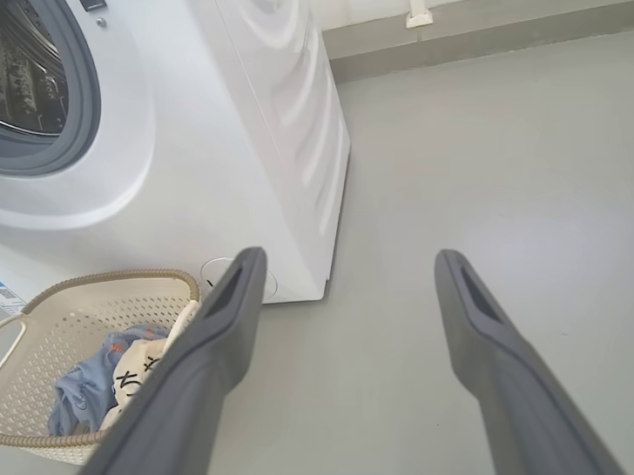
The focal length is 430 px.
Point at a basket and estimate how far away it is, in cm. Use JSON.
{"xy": [43, 331], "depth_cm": 62.5}
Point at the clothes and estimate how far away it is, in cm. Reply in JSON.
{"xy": [103, 384], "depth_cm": 54.7}
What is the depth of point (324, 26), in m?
1.33
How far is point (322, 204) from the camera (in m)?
0.68
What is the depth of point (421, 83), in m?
1.11
